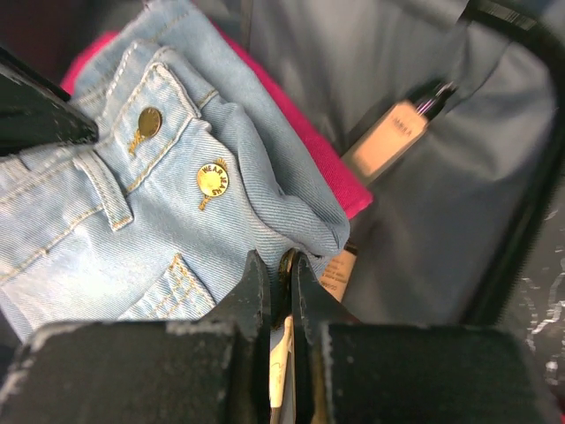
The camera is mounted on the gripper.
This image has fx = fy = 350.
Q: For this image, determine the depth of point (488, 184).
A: Approximately 9.1 inches.
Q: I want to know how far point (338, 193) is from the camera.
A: It's roughly 10.3 inches from the lens.
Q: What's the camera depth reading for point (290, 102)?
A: Somewhere near 11.4 inches.
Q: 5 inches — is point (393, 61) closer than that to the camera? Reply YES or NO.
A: NO
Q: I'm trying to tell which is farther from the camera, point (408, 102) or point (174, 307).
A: Point (408, 102) lies farther out.
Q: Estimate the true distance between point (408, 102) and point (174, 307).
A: Around 9.0 inches.
